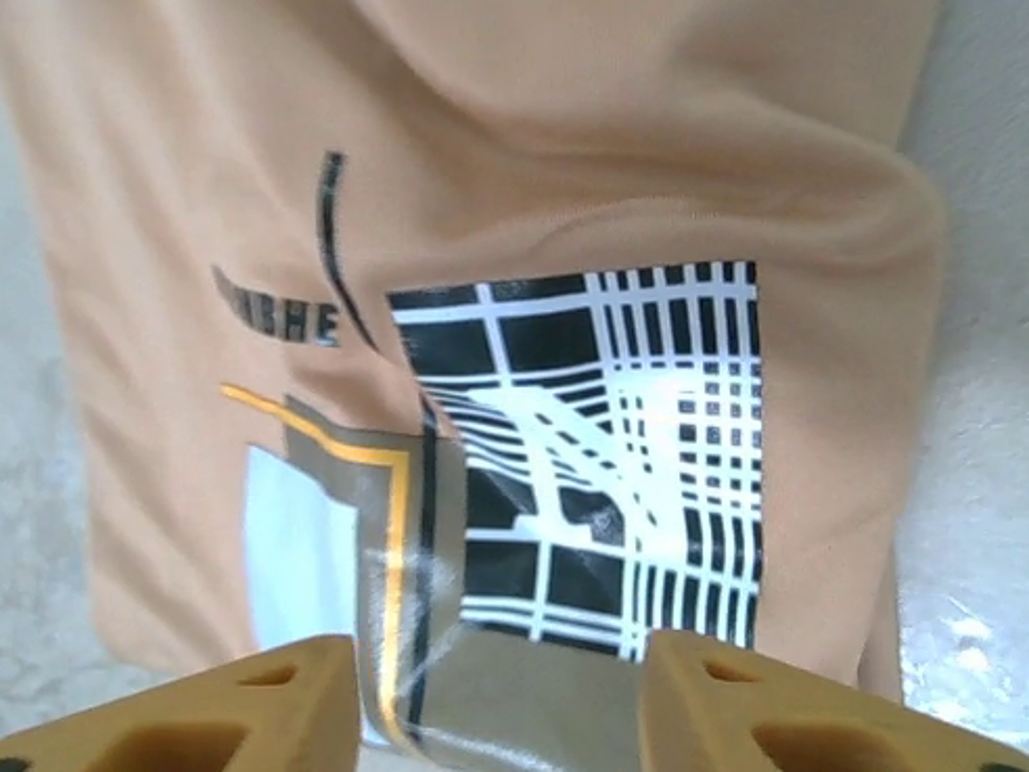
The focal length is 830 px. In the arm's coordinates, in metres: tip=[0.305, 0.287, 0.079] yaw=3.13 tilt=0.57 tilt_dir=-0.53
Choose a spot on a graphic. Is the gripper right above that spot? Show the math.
Graphic: pixel (601, 394)
Where the gripper would land: (660, 517)
Error right in the picture ~ -0.008 m
Error up in the picture ~ 0.022 m
Picture right, in the arm's axes = (cos(yaw), sin(yaw)) = (cos(3.13), sin(3.13)) = (-1.000, 0.012)
Picture up, in the arm's axes = (-sin(yaw), cos(yaw)) = (-0.012, -1.000)
Move = error right * picture right + error up * picture up = -0.008 * (-1.000, 0.012) + 0.022 * (-0.012, -1.000) = (0.008, -0.022) m
Target = tip + move = (0.305, 0.287) + (0.008, -0.022) = (0.313, 0.265) m
Distance to move = sqrt(0.008**2 + (-0.022)**2) = 0.023 m
Lined up (within 0.02 m)? 0.023 >= 0.02, so no
